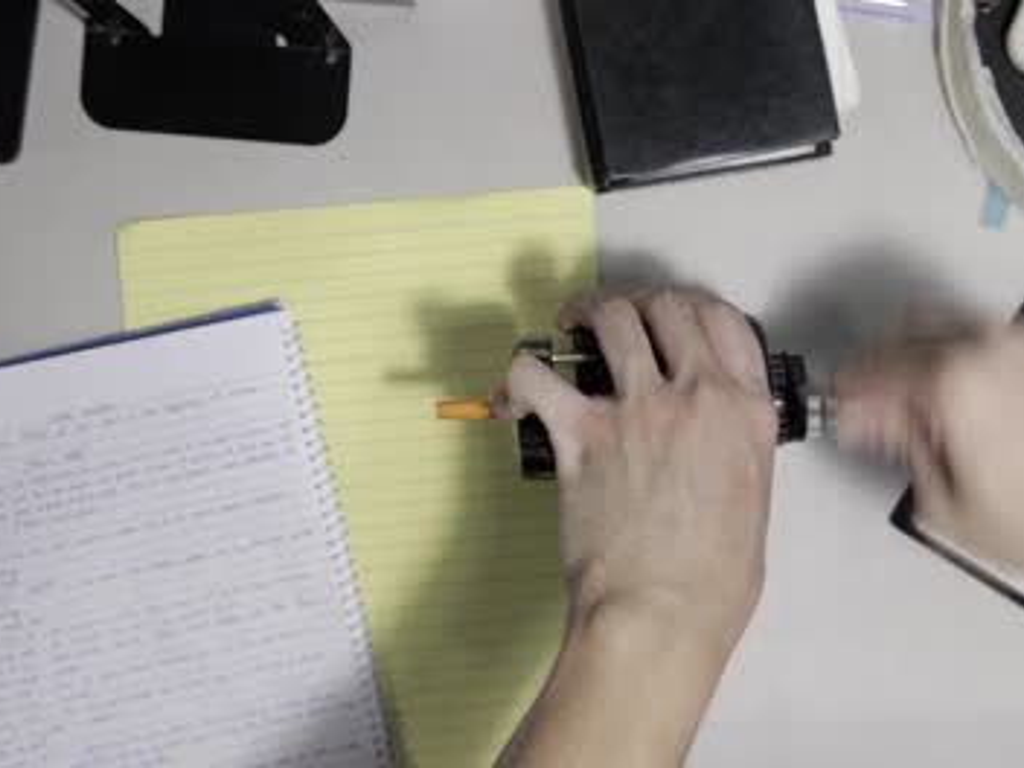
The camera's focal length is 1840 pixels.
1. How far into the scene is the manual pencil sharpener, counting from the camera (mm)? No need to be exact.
751 mm
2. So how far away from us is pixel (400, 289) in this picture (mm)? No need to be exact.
828 mm
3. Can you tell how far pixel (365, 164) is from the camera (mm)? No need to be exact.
833 mm
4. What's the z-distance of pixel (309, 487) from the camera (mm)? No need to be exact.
824 mm
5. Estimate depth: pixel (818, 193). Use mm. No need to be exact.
835 mm
